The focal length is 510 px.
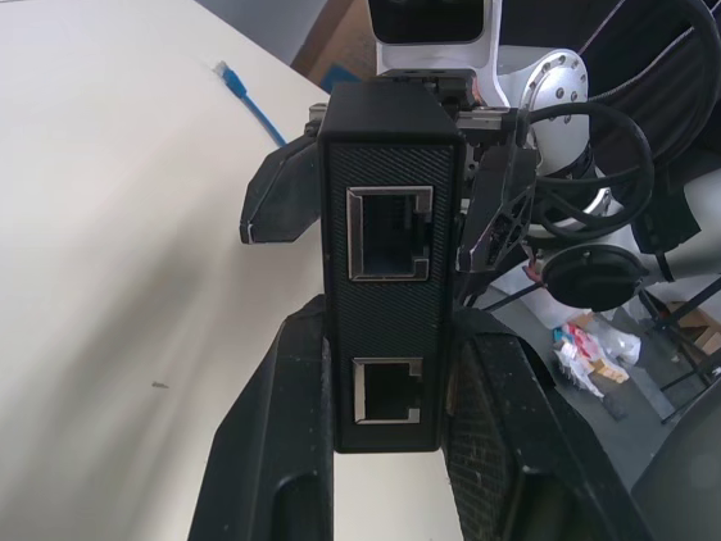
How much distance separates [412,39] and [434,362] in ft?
0.444

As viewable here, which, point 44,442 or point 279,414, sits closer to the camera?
point 279,414

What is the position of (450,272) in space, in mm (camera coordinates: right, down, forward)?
(14, 0, 80)

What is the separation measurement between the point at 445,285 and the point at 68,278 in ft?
0.633

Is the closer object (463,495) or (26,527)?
(463,495)

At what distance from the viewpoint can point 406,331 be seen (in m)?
0.084

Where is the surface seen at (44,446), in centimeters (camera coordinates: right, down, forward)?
(-10.4, 5.8, 16.1)

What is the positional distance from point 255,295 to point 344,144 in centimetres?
21.3

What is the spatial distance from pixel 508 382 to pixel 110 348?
18.2 cm

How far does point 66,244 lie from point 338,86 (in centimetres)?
18.1

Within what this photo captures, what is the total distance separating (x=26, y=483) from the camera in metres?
0.151

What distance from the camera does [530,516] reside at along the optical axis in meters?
0.061

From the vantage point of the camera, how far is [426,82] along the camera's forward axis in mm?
184

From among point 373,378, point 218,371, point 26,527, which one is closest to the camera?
point 373,378

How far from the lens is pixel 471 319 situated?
0.279 ft

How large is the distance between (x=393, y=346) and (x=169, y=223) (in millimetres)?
226

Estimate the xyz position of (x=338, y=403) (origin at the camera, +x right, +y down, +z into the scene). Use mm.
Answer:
(-4, 23, 89)

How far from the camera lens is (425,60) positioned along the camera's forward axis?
18.5 cm

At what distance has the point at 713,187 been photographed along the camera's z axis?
13.15 inches

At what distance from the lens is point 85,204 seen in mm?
250

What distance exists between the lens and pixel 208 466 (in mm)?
61

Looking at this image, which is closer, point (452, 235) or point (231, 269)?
point (452, 235)

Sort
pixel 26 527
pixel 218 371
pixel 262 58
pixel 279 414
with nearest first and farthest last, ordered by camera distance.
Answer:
pixel 279 414, pixel 26 527, pixel 218 371, pixel 262 58
